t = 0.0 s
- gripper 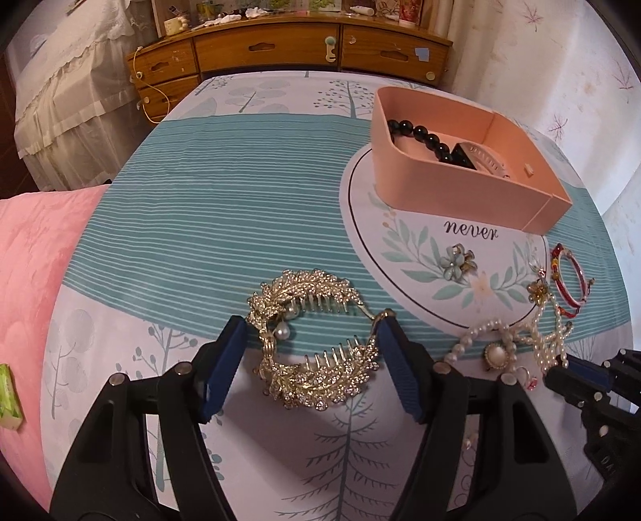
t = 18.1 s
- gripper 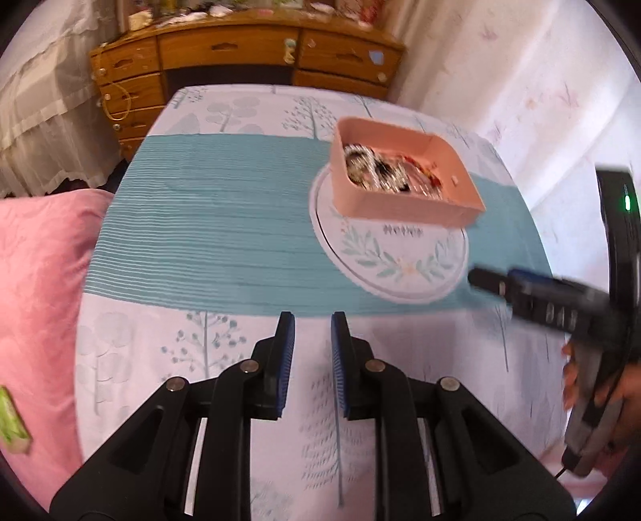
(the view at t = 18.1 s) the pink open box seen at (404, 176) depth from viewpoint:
10.2 inches
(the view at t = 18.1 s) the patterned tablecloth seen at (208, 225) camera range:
8.8 inches
